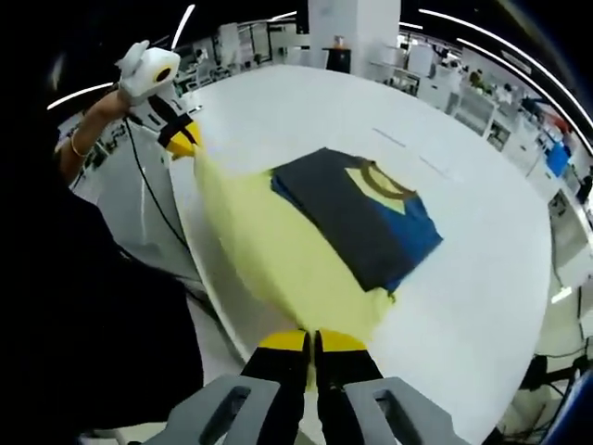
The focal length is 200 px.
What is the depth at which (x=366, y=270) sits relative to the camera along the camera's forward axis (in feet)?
0.900

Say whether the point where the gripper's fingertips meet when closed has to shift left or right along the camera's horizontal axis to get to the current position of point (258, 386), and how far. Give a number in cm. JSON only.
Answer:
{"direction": "left", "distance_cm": 2.8}

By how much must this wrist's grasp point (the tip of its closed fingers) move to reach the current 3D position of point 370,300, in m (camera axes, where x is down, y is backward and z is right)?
(0.028, -0.116, 0.071)

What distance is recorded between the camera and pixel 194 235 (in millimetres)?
323

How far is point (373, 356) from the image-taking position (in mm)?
213

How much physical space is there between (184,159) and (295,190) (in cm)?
38.4

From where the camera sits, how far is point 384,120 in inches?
21.50

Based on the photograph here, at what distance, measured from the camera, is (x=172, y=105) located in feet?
0.607

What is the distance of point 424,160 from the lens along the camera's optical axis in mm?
424

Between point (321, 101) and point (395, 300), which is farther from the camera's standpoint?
point (321, 101)

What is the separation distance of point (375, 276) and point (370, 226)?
0.087 meters

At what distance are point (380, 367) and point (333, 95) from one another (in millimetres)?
925

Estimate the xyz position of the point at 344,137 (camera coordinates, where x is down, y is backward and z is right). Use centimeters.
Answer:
(-26.9, -46.9, 9.6)

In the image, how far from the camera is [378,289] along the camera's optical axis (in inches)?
10.18

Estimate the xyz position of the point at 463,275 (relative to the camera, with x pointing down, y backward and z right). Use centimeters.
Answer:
(6.5, -26.1, 27.3)

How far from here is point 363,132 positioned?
48.9cm

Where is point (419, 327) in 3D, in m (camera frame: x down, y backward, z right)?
(0.127, -0.227, 0.158)

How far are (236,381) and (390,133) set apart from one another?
63.7 cm

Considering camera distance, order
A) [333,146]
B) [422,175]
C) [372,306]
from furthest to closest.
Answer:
1. [333,146]
2. [422,175]
3. [372,306]

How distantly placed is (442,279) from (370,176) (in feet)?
0.799

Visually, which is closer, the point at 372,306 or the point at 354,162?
the point at 372,306

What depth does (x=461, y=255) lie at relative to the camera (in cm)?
28.2

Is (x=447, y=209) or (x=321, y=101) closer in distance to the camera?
(x=447, y=209)

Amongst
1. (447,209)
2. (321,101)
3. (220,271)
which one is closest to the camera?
(220,271)

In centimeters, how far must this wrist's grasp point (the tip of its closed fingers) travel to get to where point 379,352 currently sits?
15.3

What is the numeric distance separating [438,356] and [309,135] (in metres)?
0.558

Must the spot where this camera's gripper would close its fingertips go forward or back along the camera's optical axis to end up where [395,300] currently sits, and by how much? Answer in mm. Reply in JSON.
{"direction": "forward", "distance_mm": 124}
